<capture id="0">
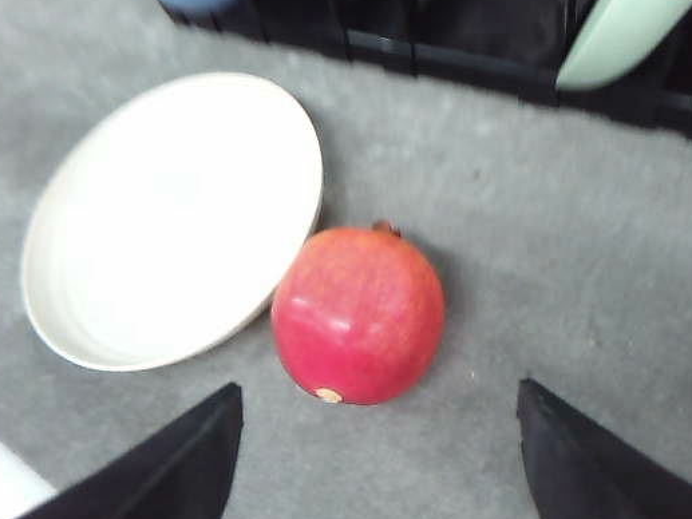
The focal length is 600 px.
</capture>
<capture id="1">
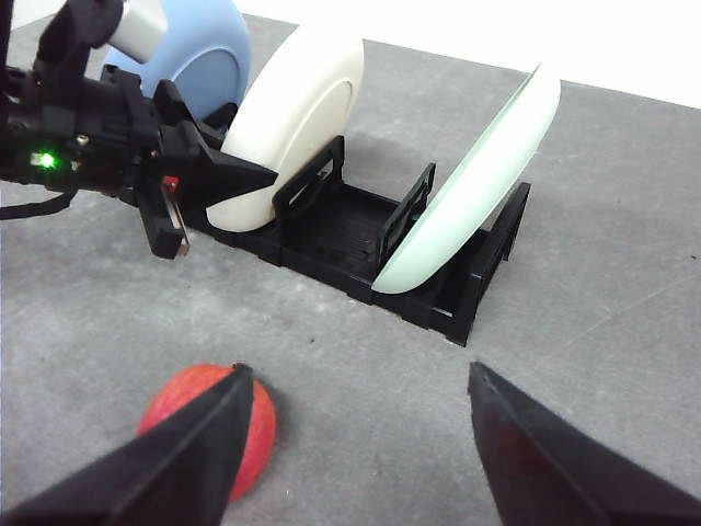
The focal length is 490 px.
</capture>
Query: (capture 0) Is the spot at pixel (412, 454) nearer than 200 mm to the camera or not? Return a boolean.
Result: False
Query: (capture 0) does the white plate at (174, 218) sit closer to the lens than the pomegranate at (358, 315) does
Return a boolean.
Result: False
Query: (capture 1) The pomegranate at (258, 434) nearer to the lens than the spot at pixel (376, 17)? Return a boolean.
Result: True
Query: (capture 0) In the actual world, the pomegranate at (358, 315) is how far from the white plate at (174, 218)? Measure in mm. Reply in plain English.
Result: The distance is about 198 mm.
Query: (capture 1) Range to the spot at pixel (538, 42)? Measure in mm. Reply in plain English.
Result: It's roughly 662 mm from the lens.
